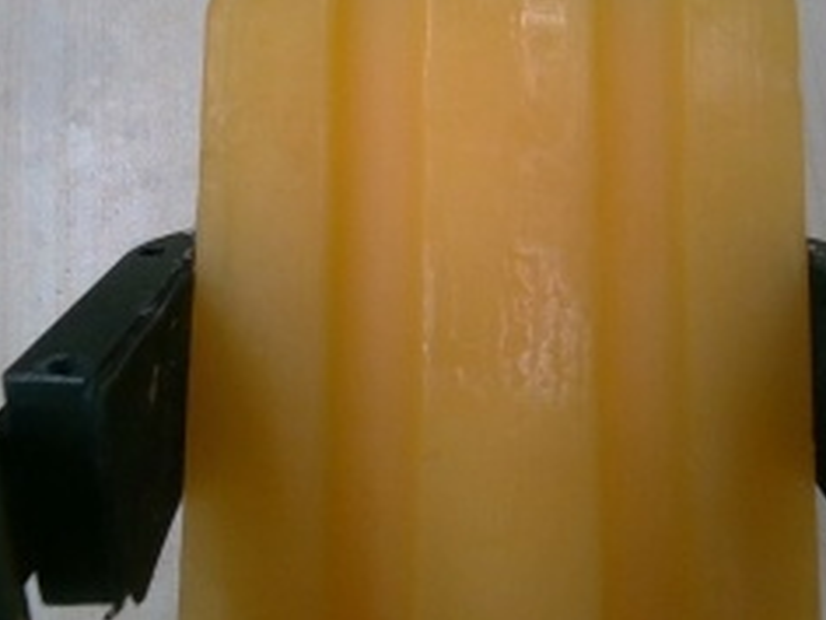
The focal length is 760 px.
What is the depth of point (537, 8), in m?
0.083
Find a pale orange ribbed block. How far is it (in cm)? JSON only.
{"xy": [502, 446], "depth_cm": 7.6}
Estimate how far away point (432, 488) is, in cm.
7.5
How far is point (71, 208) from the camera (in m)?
0.181
